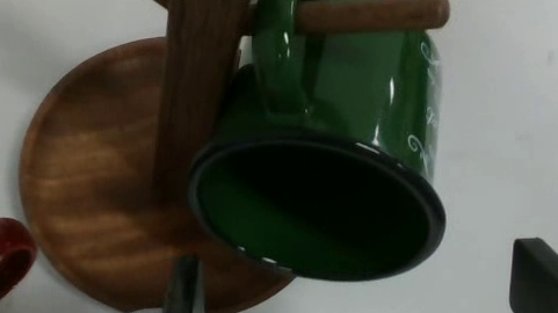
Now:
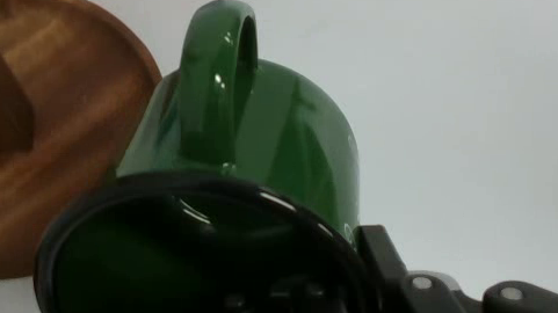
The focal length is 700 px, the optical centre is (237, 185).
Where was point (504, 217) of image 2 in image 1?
out of view
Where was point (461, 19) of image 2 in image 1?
out of view
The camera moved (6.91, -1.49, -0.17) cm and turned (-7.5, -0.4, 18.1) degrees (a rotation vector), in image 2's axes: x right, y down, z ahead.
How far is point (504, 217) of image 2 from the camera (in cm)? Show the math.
In image 1: out of view, so can't triangulate
Estimated depth ≈ 32.1 cm
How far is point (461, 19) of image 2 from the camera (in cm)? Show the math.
In image 1: out of view, so can't triangulate
Estimated depth ≈ 34.9 cm
